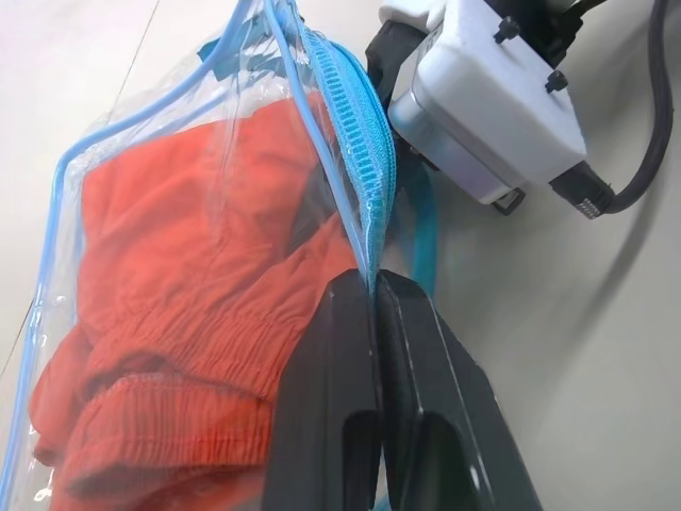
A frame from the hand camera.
I'd like the distance from the camera to the surface at x=211, y=253. 0.122 metres
I'd like the distance from the camera to the surface at x=460, y=99. 0.095 metres
I'd like the distance from the camera to the surface at x=594, y=320. 0.166 metres
I'd like the distance from the camera to the surface at x=515, y=145. 0.099 metres
I'd like the distance from the camera to the surface at x=177, y=401. 0.089 metres
I'd like the distance from the camera to the surface at x=109, y=230. 0.147 metres
From the camera, how far is the surface at x=585, y=184? 0.113 metres
